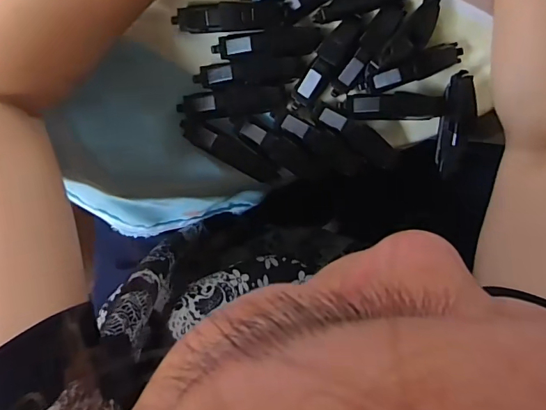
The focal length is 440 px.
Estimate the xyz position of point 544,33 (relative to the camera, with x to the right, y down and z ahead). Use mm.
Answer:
(188, -119, 303)

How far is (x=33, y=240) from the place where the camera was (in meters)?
0.23

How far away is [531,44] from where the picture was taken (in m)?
0.31

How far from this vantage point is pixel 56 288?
23.4 centimetres

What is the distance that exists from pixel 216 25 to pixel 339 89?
101 mm

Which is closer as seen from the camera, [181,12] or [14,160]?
[14,160]

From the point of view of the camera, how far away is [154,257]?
0.32 meters

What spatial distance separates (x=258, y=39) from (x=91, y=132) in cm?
14.0

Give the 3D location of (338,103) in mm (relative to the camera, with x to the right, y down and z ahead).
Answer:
(50, -77, 334)

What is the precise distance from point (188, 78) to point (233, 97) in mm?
39

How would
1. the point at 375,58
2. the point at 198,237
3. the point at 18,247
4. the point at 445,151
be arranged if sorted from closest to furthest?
the point at 18,247, the point at 375,58, the point at 445,151, the point at 198,237

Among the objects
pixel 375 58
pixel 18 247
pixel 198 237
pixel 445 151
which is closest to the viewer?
pixel 18 247

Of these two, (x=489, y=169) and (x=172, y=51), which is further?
(x=489, y=169)

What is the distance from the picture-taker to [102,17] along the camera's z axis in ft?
0.84

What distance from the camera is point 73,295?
24.3 cm

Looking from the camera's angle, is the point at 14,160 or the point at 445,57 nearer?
the point at 14,160

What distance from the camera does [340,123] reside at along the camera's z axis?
1.058 feet

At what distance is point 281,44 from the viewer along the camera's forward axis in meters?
0.31

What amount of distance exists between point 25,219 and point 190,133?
0.13m

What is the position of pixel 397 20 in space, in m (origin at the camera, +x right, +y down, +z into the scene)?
(0.091, -0.135, 0.320)

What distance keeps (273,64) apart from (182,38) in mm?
70

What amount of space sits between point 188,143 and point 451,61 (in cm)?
20.8

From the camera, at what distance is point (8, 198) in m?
0.23
